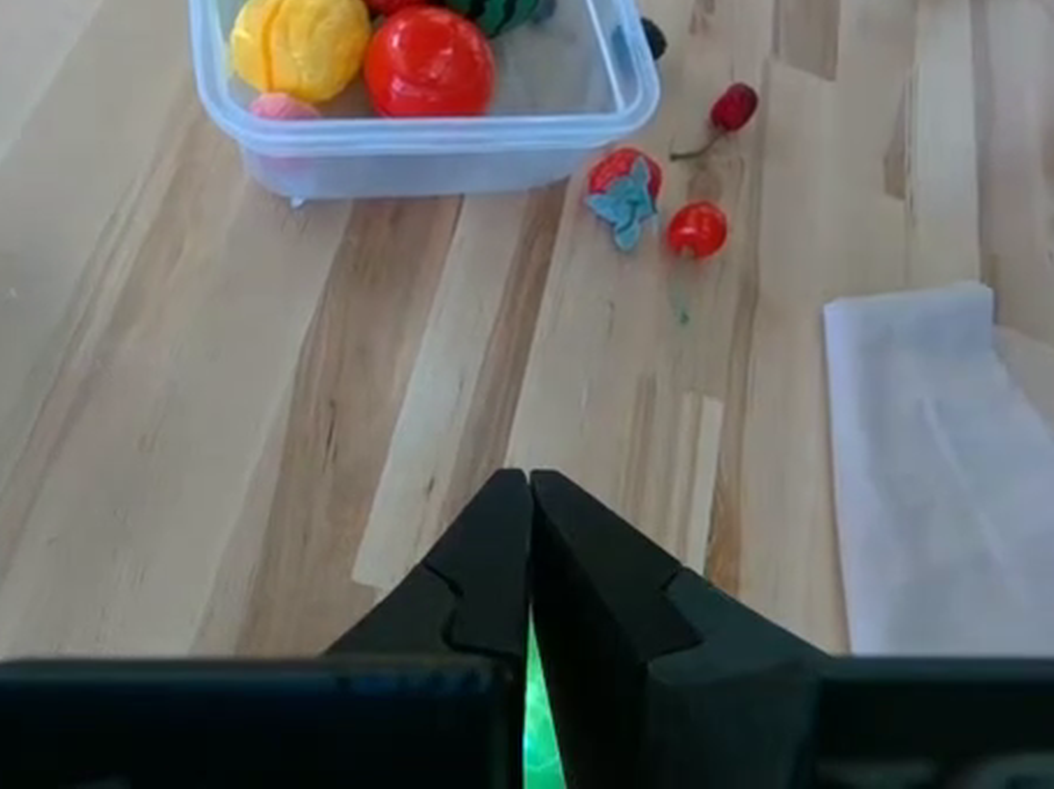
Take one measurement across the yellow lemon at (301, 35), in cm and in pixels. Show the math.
Real size: about 5.3 cm
Edge pixels: (236, 21), (363, 50)
Size in pixels = sqrt((363 - 236)^2 + (50 - 21)^2) = 130 px
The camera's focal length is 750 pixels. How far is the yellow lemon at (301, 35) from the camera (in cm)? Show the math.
Distance = focal length * real size / size in pixels = 750 * 5.3 / 130 = 30.6 cm
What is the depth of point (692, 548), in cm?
29.4
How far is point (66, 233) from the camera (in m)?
0.282
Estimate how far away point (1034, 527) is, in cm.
32.5
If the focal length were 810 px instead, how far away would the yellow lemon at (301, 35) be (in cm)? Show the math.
Distance = focal length * real size / size in pixels = 810 * 5.3 / 130 = 33.0 cm
